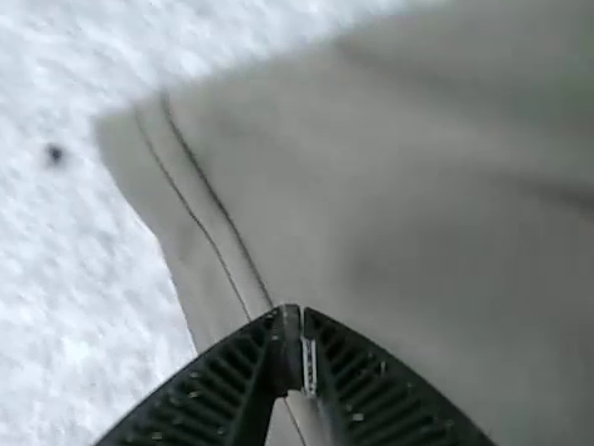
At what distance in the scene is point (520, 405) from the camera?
0.430ft

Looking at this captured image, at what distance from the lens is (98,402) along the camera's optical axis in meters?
0.161

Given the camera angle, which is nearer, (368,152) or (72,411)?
(368,152)

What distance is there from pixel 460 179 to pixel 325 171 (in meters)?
0.031

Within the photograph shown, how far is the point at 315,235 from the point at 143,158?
0.047m

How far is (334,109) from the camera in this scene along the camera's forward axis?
0.443 ft

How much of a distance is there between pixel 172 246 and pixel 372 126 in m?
0.059

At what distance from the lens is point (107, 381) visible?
6.26 inches

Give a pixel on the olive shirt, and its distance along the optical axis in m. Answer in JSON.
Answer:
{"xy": [501, 212], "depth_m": 0.128}

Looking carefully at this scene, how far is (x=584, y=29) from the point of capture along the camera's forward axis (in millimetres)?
122

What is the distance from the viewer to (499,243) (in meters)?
0.129

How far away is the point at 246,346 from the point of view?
0.374 ft

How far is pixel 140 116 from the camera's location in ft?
0.469

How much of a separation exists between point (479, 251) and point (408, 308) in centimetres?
2.1

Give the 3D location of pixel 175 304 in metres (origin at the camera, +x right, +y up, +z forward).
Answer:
(-0.032, -0.021, 0.152)

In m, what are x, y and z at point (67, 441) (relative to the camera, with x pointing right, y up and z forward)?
(-0.065, -0.062, 0.165)

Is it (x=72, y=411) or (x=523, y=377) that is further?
(x=72, y=411)

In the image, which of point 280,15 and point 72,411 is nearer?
point 280,15
